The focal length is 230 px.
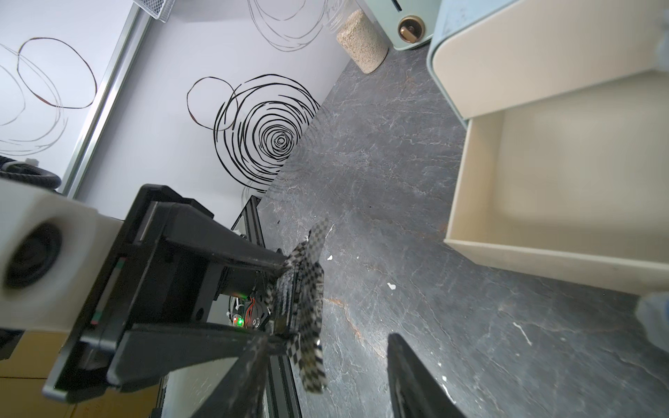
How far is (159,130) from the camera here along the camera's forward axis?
0.576 m

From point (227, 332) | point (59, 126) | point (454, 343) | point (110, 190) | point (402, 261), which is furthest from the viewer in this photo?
point (110, 190)

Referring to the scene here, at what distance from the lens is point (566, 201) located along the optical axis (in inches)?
5.27

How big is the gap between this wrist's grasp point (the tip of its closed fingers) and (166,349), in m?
0.074

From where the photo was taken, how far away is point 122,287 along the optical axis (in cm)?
11.1

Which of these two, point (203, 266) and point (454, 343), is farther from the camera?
point (454, 343)

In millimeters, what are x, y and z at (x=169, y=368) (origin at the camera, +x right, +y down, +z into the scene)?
(-71, 67, 105)

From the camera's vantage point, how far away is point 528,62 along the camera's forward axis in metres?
0.104

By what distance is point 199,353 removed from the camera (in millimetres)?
108

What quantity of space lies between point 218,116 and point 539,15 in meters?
0.650

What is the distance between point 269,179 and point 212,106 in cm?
23.5

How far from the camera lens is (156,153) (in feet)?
1.960

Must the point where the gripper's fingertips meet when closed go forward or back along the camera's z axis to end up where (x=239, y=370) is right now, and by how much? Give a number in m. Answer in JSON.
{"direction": "back", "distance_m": 0.023}

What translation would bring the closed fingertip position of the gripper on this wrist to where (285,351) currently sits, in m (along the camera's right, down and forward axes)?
(-0.021, 0.015, 0.019)

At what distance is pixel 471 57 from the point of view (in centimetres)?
11.0

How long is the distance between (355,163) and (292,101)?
0.351 meters

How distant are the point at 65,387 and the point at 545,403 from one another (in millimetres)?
263

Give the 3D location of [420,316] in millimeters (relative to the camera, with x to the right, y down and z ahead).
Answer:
(91, 99, 229)

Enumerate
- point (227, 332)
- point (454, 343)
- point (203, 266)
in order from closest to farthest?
1. point (227, 332)
2. point (203, 266)
3. point (454, 343)

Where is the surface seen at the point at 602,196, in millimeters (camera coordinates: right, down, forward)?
(146, -6, 124)

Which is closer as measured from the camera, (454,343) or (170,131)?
(454,343)

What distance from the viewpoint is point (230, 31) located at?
1.760ft

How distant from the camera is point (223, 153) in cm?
65.1

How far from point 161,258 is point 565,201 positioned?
0.742 ft

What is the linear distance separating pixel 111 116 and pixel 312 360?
69.2 centimetres

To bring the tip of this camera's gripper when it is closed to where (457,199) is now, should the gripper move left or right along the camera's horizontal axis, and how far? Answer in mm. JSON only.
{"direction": "right", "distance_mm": 75}

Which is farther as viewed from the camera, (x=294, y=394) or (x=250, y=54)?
(x=250, y=54)
